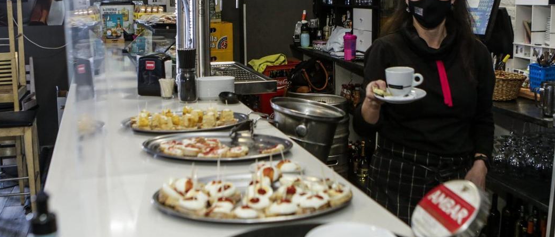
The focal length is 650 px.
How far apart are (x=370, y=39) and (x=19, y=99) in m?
3.12

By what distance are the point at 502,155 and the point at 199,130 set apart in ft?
6.15

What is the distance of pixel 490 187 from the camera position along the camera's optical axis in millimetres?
3487

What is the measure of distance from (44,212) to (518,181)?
2.95 m

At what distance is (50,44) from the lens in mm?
6799

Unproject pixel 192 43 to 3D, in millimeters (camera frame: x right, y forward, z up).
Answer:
(-436, 3327, 385)

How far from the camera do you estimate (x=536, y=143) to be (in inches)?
131

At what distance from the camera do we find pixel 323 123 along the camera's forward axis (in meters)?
2.29

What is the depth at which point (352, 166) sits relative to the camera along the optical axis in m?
5.44

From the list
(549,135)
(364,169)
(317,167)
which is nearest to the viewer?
(317,167)

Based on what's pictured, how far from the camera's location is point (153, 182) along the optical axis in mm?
1729

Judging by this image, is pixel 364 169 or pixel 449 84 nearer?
pixel 449 84

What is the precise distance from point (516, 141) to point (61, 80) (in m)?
4.94

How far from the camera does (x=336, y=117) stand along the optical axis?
2.31m

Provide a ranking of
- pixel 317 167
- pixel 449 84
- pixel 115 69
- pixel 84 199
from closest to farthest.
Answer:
pixel 84 199
pixel 317 167
pixel 449 84
pixel 115 69

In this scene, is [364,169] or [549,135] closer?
[549,135]

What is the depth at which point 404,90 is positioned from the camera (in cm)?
196

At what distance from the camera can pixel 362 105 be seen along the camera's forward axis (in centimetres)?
224

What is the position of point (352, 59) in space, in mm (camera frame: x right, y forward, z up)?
(607, 5274, 477)

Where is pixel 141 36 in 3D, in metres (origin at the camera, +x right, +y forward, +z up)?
(-1.01, 4.79, 0.61)

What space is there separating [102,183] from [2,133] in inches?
141

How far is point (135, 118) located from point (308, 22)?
4599mm

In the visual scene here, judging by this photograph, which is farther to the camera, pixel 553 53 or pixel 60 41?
pixel 60 41
